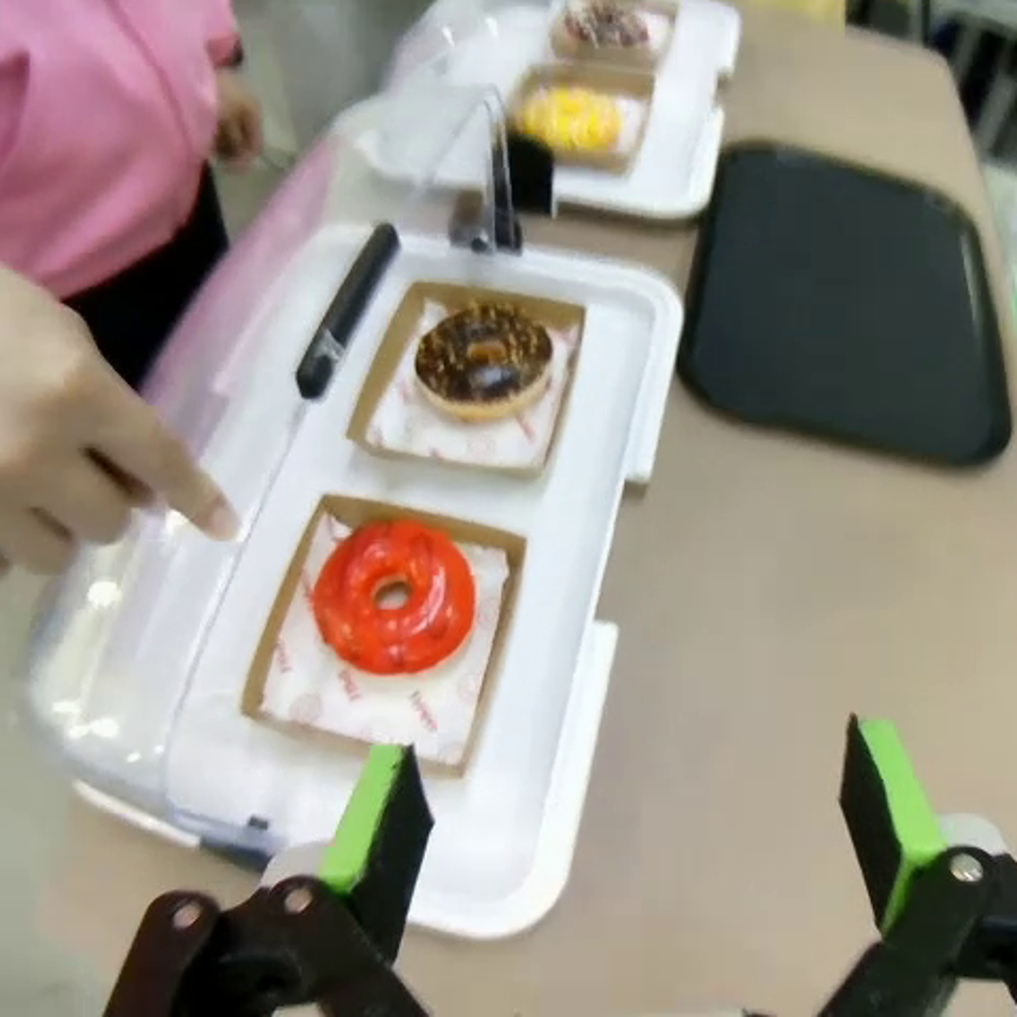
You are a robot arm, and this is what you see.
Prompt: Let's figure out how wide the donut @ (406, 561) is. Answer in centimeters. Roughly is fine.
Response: 9cm

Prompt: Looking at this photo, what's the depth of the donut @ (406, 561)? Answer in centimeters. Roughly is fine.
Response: 42cm

